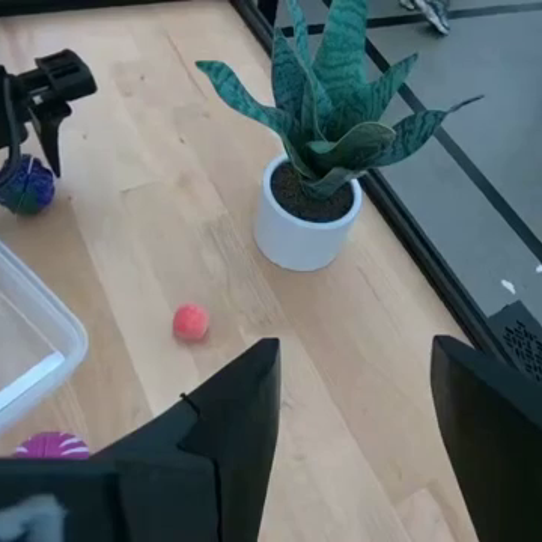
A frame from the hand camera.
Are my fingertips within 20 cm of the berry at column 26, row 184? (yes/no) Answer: no
